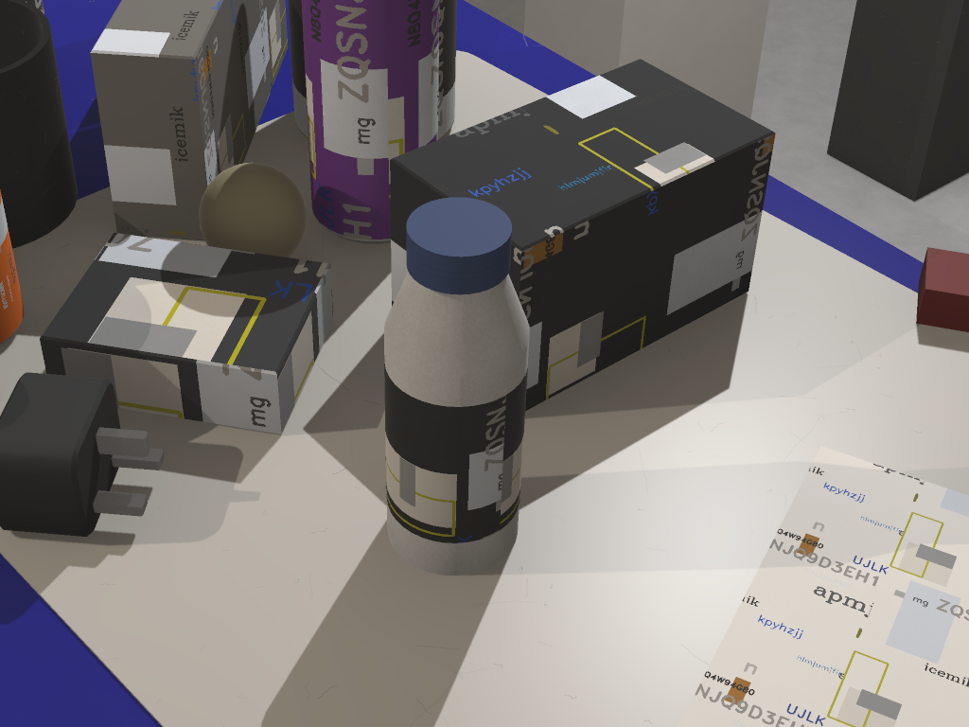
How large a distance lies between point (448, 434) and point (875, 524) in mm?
159

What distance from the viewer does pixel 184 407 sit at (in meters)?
0.542

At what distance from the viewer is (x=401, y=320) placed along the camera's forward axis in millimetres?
443

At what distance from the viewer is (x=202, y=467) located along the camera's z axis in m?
0.528

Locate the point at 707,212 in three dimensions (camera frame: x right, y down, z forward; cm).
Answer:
(8.3, -5.6, 56.6)

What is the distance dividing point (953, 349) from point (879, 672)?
17.1cm

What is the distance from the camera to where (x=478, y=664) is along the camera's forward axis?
0.464 metres

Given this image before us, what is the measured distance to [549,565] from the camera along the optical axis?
497mm

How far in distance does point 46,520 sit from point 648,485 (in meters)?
0.201

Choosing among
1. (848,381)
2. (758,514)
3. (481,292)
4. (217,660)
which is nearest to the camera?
(481,292)

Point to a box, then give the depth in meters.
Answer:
(605, 212), 0.524 meters

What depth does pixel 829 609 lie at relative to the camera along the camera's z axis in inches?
19.11

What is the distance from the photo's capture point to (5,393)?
55.5 cm

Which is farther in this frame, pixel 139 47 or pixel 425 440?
pixel 139 47

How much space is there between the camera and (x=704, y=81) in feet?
6.124

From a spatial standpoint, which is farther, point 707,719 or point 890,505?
point 890,505

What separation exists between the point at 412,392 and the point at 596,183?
0.424ft

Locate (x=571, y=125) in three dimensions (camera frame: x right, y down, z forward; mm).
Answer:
(32, -88, 568)
